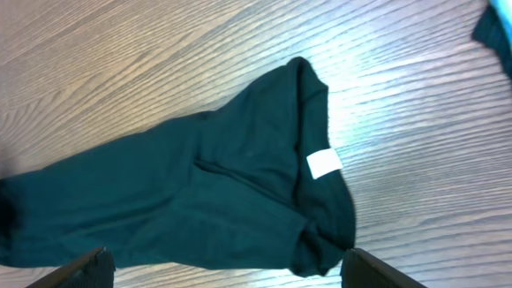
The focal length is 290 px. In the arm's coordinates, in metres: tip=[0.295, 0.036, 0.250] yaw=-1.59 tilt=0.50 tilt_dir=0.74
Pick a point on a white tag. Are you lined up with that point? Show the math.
White tag: at (324, 162)
Going straight down, the gripper lands at: (304, 173)
Error right in the picture: about 0.022 m
Error up in the picture: about 0.013 m
Picture right, in the arm's axes = (cos(yaw), sin(yaw)) = (cos(-1.59), sin(-1.59)) = (-0.019, -1.000)
Picture up, in the arm's axes = (-sin(yaw), cos(yaw)) = (1.000, -0.019)
Move = error right * picture right + error up * picture up = 0.022 * (-0.019, -1.000) + 0.013 * (1.000, -0.019) = (0.013, -0.022) m
New position = tip + move = (0.295, 0.036) + (0.013, -0.022) = (0.308, 0.014) m
Distance to move = sqrt(0.013^2 + (-0.022)^2) = 0.026 m
Lined up (within 0.02 m)? 0.026 >= 0.02, so no
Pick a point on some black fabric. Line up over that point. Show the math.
Black fabric: at (489, 34)
Going straight down, the gripper lands at: (304, 173)
Error right in the picture: about 0.164 m
Error up in the picture: about 0.138 m
Picture right, in the arm's axes = (cos(yaw), sin(yaw)) = (cos(-1.59), sin(-1.59)) = (-0.019, -1.000)
Picture up, in the arm's axes = (-sin(yaw), cos(yaw)) = (1.000, -0.019)
Move = error right * picture right + error up * picture up = 0.164 * (-0.019, -1.000) + 0.138 * (1.000, -0.019) = (0.135, -0.167) m
New position = tip + move = (0.295, 0.036) + (0.135, -0.167) = (0.430, -0.131) m
Distance to move = sqrt(0.135^2 + (-0.167)^2) = 0.215 m
Already lined up (within 0.02 m)? 0.215 >= 0.02, so no
